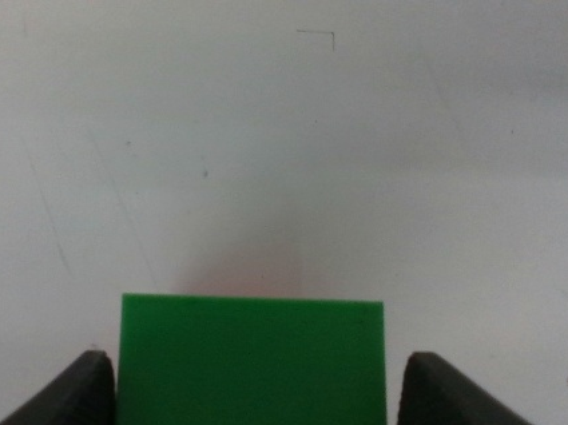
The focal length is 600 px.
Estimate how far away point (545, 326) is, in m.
0.21
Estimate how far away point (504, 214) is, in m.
0.22
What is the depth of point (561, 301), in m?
0.22
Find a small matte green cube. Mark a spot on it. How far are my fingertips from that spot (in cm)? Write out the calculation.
Where the fingertips would meet: at (255, 400), depth ≈ 11.9 cm
Small matte green cube: at (253, 373), depth ≈ 11.3 cm
Ahead = object depth - fingertip depth = 11.3 - 11.9 = -0.6 cm
Right of the fingertips ≈ -0.1 cm
Down from the fingertips ≈ -0.6 cm
Distance = √(ahead² + right² + down²) = √((-0.6)² + (-0.1)² + (-0.6)²) = 0.9 cm
